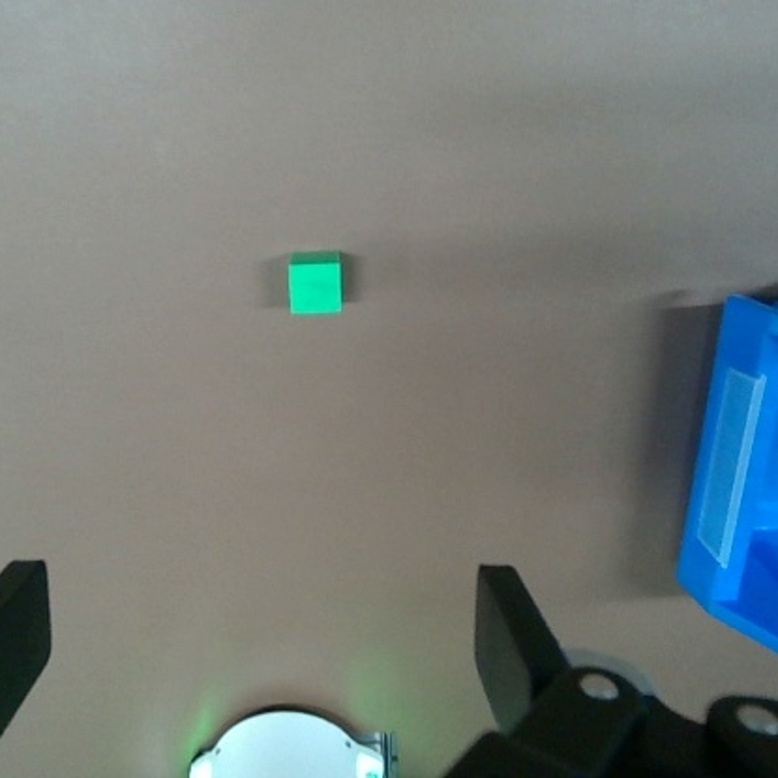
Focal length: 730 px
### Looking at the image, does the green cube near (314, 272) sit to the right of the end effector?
Yes.

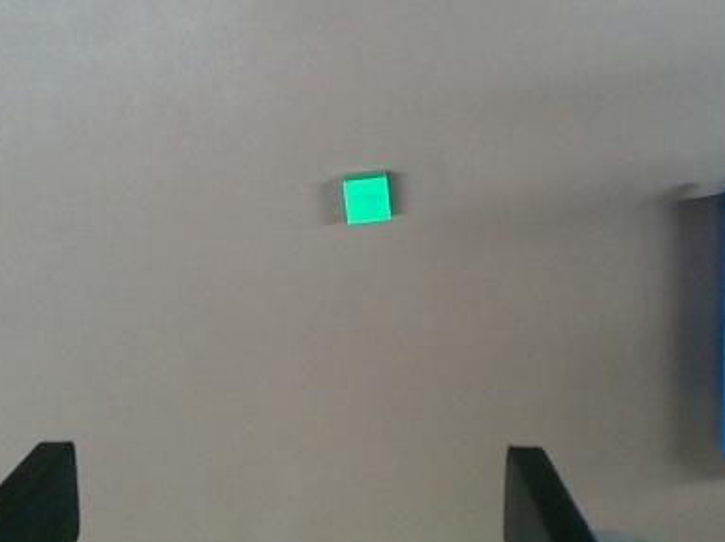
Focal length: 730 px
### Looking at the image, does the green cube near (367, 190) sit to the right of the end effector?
Yes.

